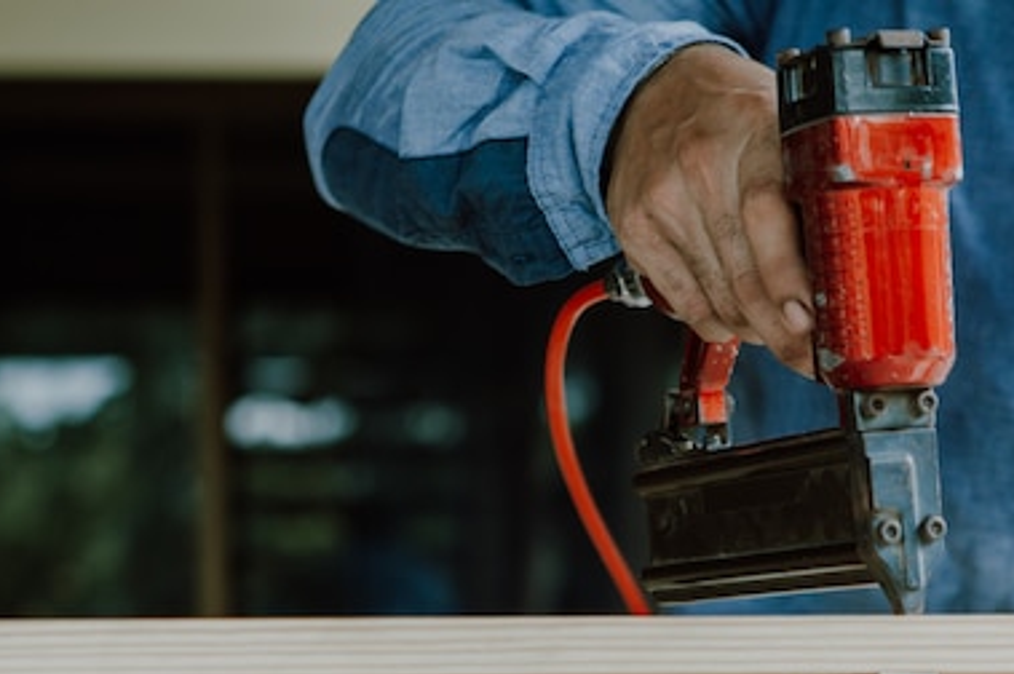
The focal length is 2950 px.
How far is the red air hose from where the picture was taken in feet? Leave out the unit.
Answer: 4.7
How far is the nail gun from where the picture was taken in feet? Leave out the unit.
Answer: 3.8
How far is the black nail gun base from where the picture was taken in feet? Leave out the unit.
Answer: 4.0
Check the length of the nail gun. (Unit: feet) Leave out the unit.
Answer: 0.8
